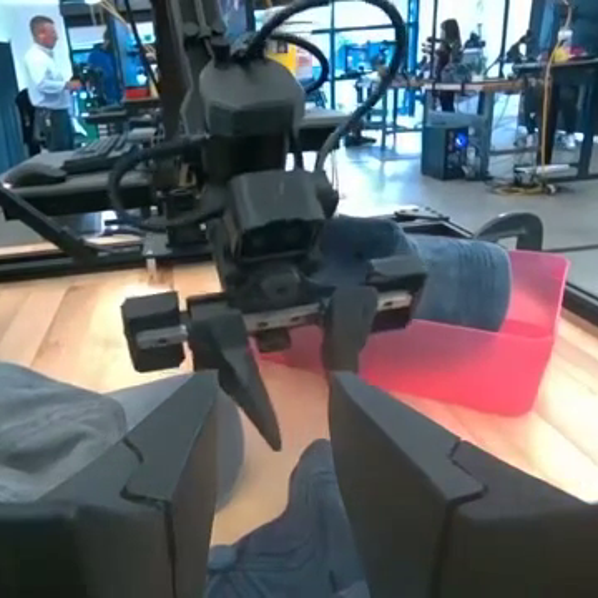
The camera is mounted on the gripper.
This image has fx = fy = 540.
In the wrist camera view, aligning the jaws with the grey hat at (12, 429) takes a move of 143mm left and 132mm down.
